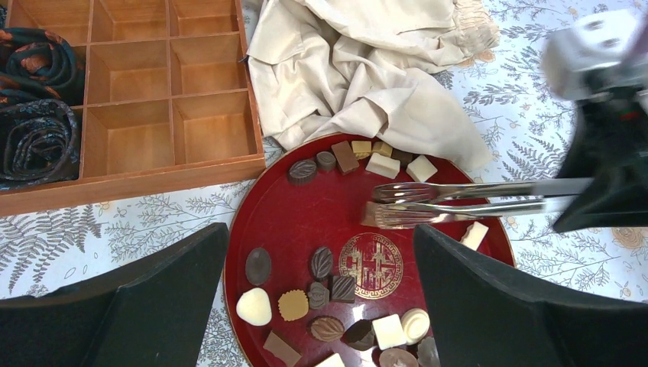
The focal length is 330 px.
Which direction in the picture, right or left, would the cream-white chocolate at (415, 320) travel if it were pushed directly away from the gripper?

right

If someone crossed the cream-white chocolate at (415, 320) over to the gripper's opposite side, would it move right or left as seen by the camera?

left

